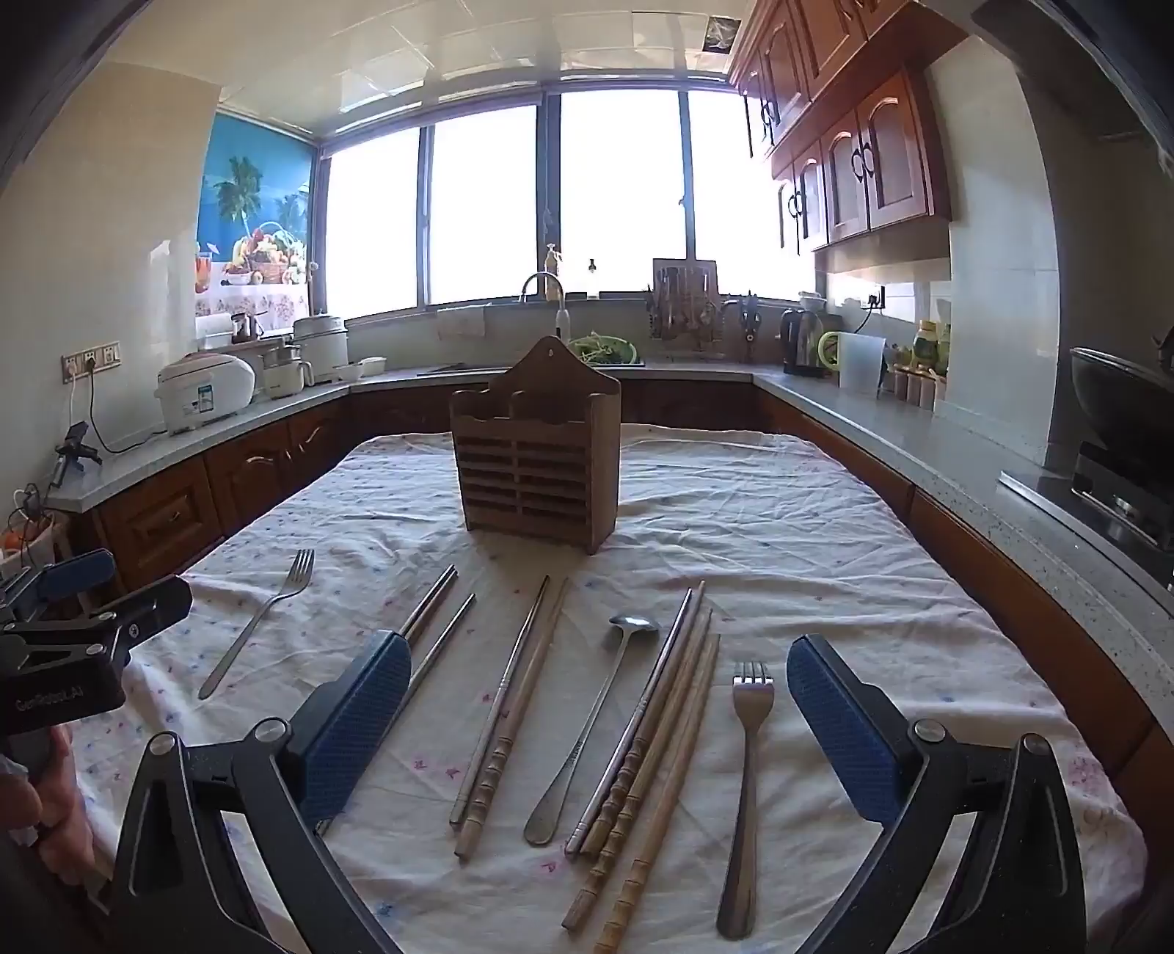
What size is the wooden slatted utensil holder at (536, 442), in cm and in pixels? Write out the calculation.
Real size ≈ 18.7 cm
Opposite edges: (531, 535), (537, 342)
Apparent size = √((537 - 531)² + (535 - 342)²) = 193 px
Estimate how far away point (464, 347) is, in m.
1.890
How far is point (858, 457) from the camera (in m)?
0.649
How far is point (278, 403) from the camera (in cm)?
123.4
